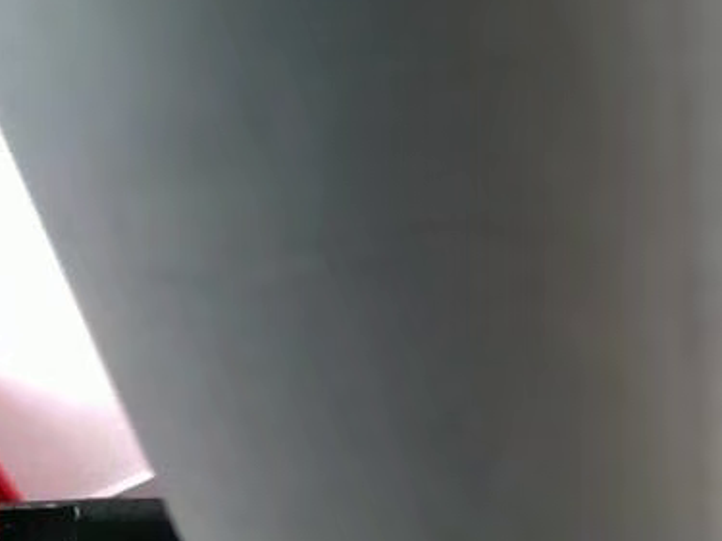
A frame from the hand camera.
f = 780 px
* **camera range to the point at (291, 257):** 0.06 m
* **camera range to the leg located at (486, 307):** 0.06 m
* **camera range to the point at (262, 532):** 0.07 m
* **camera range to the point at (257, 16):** 0.05 m
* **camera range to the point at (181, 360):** 0.06 m
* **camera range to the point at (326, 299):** 0.06 m
